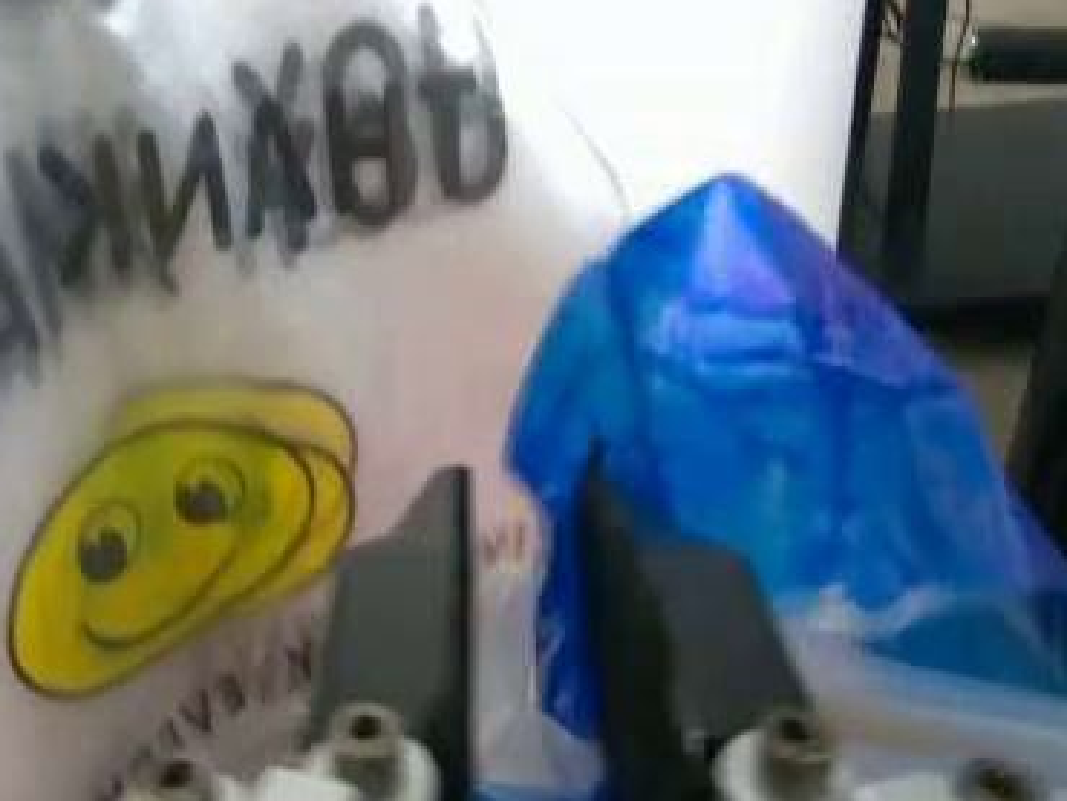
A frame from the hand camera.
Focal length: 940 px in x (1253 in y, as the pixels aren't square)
longest side of the yellow smiley near (214, 499) (cm): 11.3
camera-to-yellow smiley near (214, 499) distance (cm): 31.0
